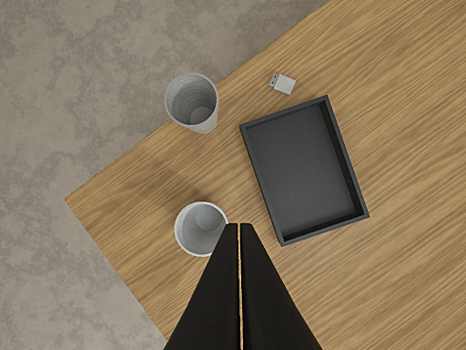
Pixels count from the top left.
fingers to the cup near (x=193, y=102) forward along the tool axis (cm):
29.9
fingers to the tray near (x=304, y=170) forward along the tool axis (cm):
25.0
fingers to the plug forward along the tool axis (cm):
33.4
fingers to the cup near (x=199, y=228) forward along the tool axis (cm):
18.9
